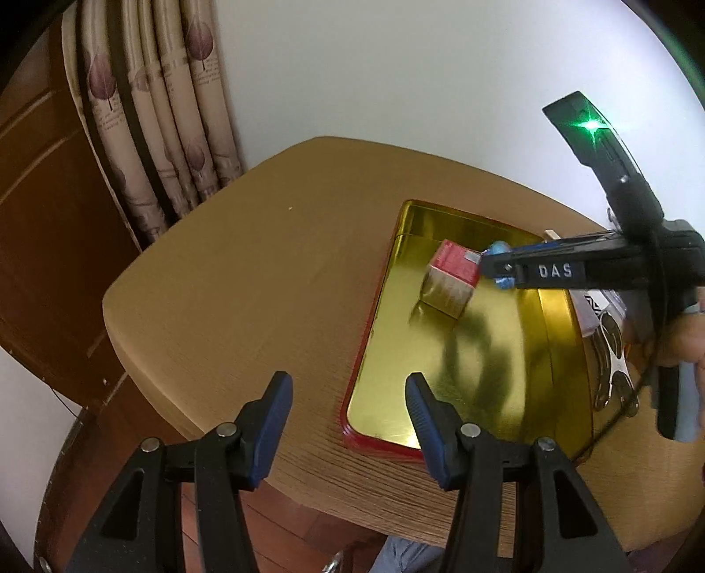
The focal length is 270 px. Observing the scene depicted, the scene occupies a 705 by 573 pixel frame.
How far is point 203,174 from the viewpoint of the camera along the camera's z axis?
643mm

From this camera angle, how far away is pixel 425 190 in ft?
1.249

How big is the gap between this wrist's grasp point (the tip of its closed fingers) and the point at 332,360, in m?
0.080

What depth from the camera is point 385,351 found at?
0.207 m

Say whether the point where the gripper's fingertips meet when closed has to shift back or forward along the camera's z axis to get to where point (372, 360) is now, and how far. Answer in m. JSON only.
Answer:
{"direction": "forward", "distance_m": 0.072}

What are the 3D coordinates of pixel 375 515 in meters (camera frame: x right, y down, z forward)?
(0.017, 0.138, 0.136)

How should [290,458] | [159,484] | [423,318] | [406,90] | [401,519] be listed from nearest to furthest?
[159,484]
[401,519]
[290,458]
[423,318]
[406,90]

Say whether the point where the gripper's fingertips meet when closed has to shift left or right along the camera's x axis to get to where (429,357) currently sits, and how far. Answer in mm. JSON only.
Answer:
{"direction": "right", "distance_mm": 64}

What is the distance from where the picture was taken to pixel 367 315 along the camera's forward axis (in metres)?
0.236

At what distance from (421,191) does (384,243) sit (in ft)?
0.494

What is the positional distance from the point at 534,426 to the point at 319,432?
6.59 inches

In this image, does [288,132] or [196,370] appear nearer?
[196,370]

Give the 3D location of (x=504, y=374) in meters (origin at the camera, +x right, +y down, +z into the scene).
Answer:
(0.128, 0.059, 0.191)

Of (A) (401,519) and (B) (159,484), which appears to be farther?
(A) (401,519)

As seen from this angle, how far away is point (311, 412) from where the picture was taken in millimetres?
183

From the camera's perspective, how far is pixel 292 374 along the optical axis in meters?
0.202

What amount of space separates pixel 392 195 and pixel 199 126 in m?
0.620

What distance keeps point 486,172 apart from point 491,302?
367 millimetres

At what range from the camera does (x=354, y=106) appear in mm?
481

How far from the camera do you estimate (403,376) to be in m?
0.195

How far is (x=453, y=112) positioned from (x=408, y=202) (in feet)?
1.108

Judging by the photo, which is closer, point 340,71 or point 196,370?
point 196,370

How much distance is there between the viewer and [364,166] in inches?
17.13

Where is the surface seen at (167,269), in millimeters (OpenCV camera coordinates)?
(-228, -43, 284)

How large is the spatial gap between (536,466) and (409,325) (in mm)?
171

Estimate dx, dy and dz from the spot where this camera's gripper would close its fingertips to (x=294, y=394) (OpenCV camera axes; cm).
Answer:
(-4.0, 3.3, 6.1)

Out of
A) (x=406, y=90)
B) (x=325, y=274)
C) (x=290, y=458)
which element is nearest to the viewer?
(x=290, y=458)
